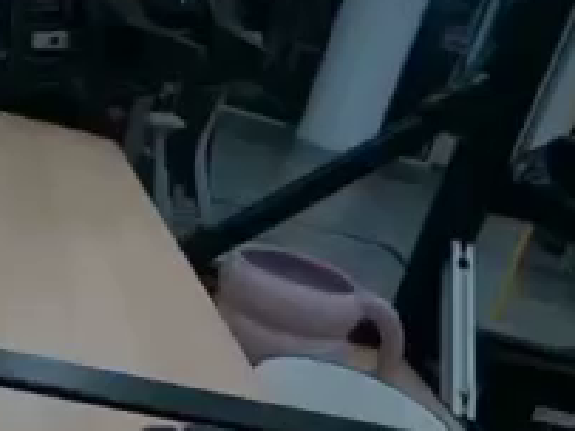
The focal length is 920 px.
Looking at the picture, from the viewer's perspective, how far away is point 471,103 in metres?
0.766

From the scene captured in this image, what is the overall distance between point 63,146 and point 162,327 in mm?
237

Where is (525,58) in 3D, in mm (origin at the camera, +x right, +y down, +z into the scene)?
(174, -116, 755)

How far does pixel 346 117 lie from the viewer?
5059 millimetres

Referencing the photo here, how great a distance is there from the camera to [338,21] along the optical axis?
16.329ft

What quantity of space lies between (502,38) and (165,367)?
0.573m

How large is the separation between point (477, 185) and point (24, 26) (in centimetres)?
41.5

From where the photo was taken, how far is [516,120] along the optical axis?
2.524 ft

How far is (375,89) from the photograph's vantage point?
503.4 cm

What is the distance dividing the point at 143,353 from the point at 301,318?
26.9 centimetres

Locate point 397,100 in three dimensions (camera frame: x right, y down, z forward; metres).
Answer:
(0.544, -0.582, 5.058)

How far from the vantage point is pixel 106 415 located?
205 mm

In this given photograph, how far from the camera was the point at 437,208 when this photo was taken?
797 millimetres

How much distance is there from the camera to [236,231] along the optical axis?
29.88 inches

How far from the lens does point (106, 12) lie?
525 millimetres

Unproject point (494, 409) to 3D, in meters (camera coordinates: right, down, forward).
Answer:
(0.178, 0.172, 0.841)
